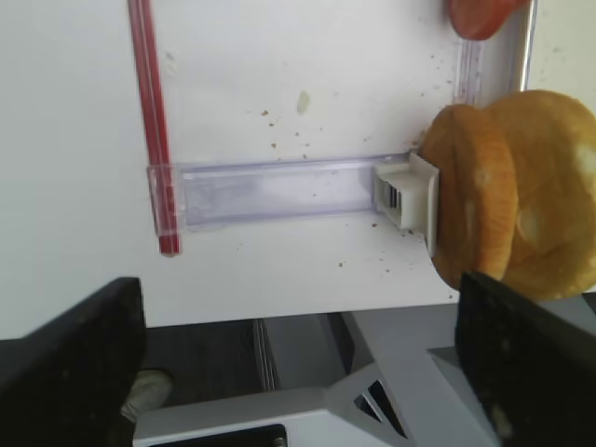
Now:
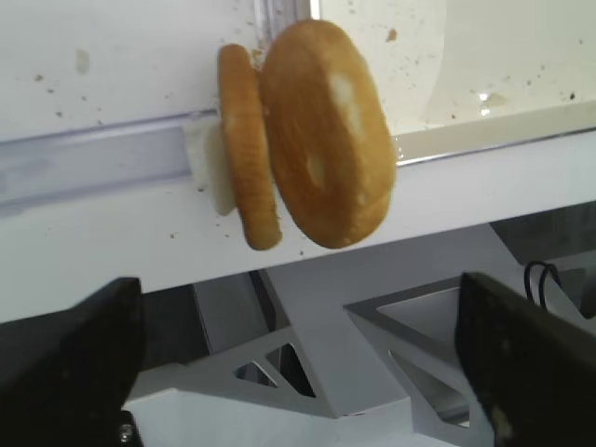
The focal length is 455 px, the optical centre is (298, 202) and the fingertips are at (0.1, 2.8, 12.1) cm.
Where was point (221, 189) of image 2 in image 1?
[434, 232]
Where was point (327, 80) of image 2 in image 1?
[573, 150]
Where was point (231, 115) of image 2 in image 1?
[487, 171]
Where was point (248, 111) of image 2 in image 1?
[504, 170]
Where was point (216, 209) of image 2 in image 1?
[429, 252]
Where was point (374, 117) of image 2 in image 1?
out of view
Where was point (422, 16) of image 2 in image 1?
out of view
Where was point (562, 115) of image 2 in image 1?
out of view
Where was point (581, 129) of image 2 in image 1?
out of view
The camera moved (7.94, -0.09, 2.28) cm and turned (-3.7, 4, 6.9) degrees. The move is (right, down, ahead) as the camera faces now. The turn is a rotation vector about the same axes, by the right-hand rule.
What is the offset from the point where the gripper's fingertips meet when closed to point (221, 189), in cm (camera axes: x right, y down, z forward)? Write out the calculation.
Match in image 1: (434, 232)
Lens distortion: small
Corrected for the turn = (434, 232) rotated by (3.7, -4, -6.9) degrees = (401, 188)
Disparity in x = 401 - 221 = 180 px
Pixels from centre = 401 - 298 = 103 px
Depth = (focal length * move right - pixels from centre * move ahead) / disparity = (455 * 7.94 - 103 * 2.28) / 180 = (3612.7 - 234.84) / 180 = 3377.86 / 180 = 18.8 cm
Right of the camera = (x - centre x) * depth / focal length = (221 - 298) * 18.8 / 455 = -3.2 cm
Down from the camera = (y - centre y) * depth / focal length = (189 - 202) * 18.8 / 455 = -0.5 cm
Offset = (right, down, depth) - fingertips = (-3.2, -0.5, 18.8) - (0.1, 2.8, 12.1) = (-3.3, -3.3, 6.7) cm
Is that point where the fingertips would close? no
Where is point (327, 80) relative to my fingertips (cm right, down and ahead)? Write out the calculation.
Match in image 1: (573, 150)
Lens distortion: small
Corrected for the turn = (573, 150) rotated by (3.7, -4, -6.9) degrees = (525, 93)
Disparity in x = 525 - 327 = 198 px
Pixels from centre = 525 - 298 = 227 px
Depth = (focal length * move right - pixels from centre * move ahead) / disparity = (455 * 7.94 - 227 * 2.28) / 198 = (3612.7 - 517.56) / 198 = 3095.14 / 198 = 15.6 cm
Right of the camera = (x - centre x) * depth / focal length = (327 - 298) * 15.6 / 455 = 1.0 cm
Down from the camera = (y - centre y) * depth / focal length = (80 - 202) * 15.6 / 455 = -4.2 cm
Offset = (right, down, depth) - fingertips = (1.0, -4.2, 15.6) - (0.1, 2.8, 12.1) = (0.9, -7.0, 3.5) cm
Is that point where the fingertips would close? no
